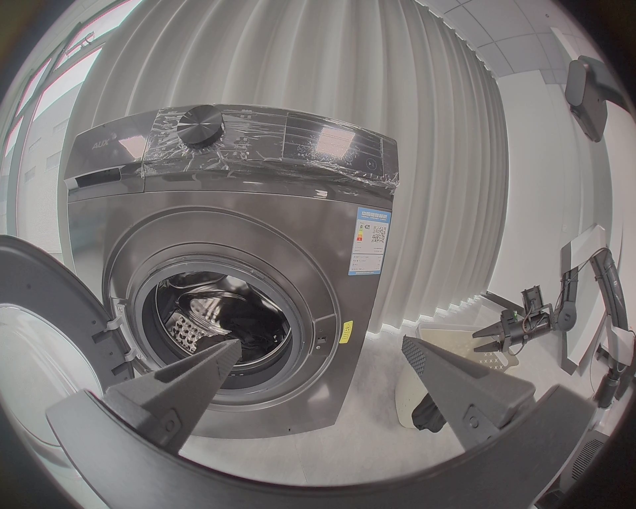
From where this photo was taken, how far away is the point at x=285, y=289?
26.3 centimeters
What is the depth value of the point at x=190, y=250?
20.7 centimeters
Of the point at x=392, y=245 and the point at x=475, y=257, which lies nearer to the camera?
the point at x=392, y=245
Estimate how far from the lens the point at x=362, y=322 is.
31.6 centimeters
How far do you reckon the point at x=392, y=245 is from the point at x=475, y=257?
104.8 centimeters
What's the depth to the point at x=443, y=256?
103.2 centimeters
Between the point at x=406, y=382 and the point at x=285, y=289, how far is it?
60.3 centimeters
